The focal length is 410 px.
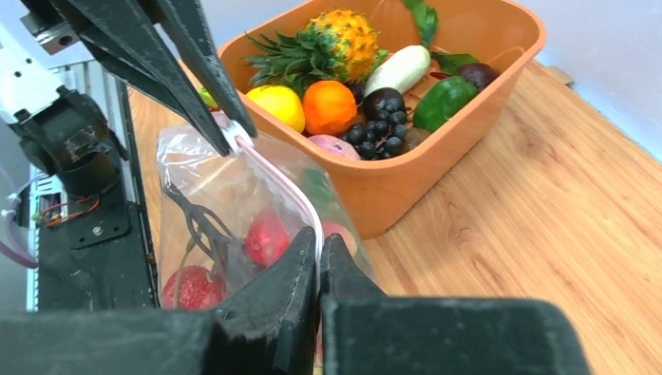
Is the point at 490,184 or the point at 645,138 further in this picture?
the point at 645,138

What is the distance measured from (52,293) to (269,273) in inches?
18.90

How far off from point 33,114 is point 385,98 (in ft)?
1.32

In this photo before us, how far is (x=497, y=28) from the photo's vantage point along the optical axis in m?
0.57

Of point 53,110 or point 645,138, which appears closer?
point 53,110

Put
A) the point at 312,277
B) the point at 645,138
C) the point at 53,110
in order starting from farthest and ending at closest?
the point at 645,138, the point at 53,110, the point at 312,277

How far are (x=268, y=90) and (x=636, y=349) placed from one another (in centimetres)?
49.3

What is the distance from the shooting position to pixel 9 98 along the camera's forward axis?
1.351 feet

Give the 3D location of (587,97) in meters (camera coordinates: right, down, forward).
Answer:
(0.447, -0.157, 0.697)

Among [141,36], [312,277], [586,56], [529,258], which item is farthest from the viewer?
[586,56]

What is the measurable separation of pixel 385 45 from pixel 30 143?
516mm

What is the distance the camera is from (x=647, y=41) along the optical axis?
0.58 meters

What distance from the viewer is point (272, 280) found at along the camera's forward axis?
9.6 cm

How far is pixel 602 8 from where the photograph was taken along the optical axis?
2.051 feet

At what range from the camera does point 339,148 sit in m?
0.44

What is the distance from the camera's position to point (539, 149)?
60.5cm

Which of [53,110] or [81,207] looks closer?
[53,110]

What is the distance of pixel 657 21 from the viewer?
558mm

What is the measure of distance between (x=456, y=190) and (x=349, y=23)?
0.858ft

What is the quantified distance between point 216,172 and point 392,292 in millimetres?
322

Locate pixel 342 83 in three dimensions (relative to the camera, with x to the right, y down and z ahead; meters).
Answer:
(0.016, -0.137, 0.534)

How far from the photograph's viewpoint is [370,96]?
1.853 ft

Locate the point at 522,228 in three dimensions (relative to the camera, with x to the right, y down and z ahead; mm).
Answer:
(248, 53, 519)
